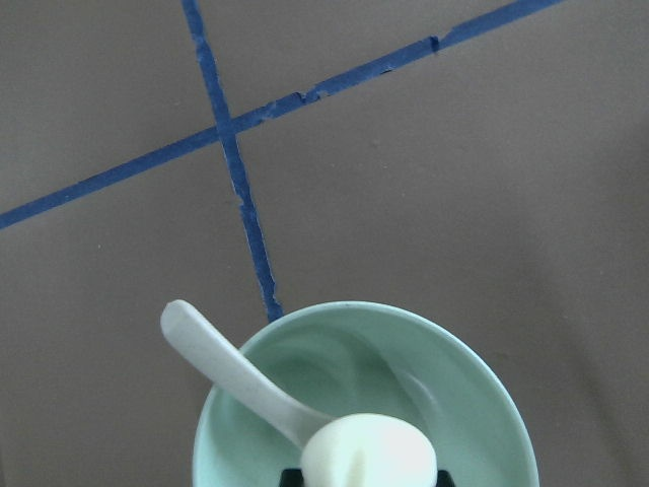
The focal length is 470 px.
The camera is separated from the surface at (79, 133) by 303 mm.
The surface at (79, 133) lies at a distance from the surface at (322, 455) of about 264 mm.
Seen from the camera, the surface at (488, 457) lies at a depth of 208 mm.
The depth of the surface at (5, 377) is 295 mm.
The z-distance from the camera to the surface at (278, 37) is 278 mm.
